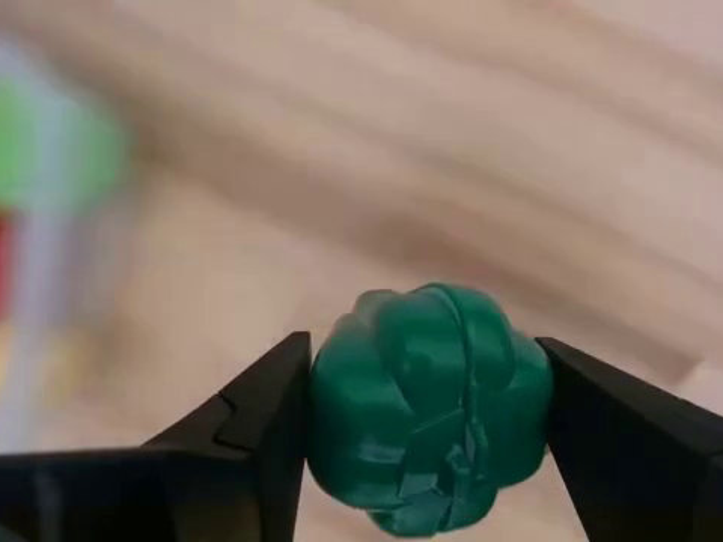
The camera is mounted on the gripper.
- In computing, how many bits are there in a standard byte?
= Eight bits
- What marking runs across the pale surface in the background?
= Blurry wood-like streaks in lighter and darker brown run diagonally across it.
- Report the point-to-point distance between the dark green toy near (x=428, y=407) and point (x=143, y=175). Use centimeters. Leave out the unit.
= 18.2
- Which has the lower depth value, point (x=297, y=366) or point (x=41, y=223)?
= point (x=297, y=366)
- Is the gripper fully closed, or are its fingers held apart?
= Its fingers are held apart, with an object between them.
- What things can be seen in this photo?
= A shiny dark green lumpy object between black gripper fingers, a light wooden surface, and some blurry colourful items at the left.
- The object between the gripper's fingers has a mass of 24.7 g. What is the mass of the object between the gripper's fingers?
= 24.7 g
